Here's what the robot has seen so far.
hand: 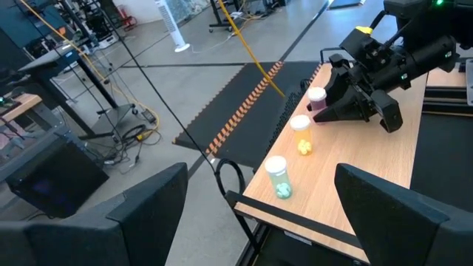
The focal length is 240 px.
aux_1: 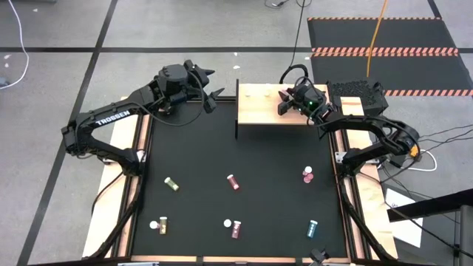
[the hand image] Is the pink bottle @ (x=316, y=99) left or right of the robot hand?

Right.

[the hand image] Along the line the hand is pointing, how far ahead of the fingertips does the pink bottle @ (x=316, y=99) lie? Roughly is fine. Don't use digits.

Twenty-seven centimetres.

